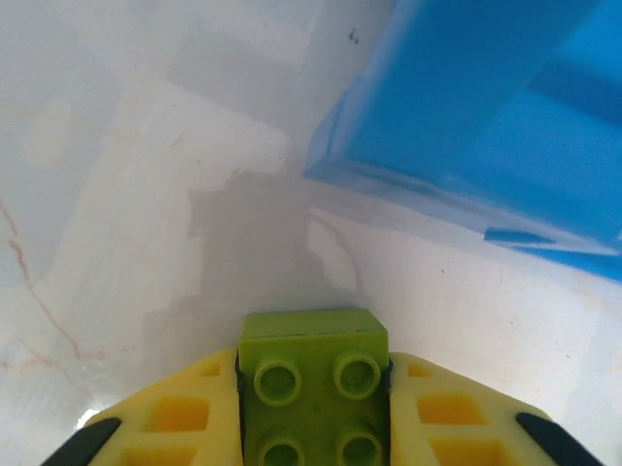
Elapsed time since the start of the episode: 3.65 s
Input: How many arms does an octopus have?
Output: Eight arms.
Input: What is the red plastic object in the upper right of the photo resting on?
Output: The plastic object in the upper right is blue rather than red, and it rests on a pale, marked surface.
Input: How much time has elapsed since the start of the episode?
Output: The elapsed time is 3.65 seconds.
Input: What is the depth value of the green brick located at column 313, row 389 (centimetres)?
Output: 8 cm
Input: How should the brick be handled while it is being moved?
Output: Grip it firmly by its sides.
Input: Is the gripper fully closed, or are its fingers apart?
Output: Partly open, with fingers apart.
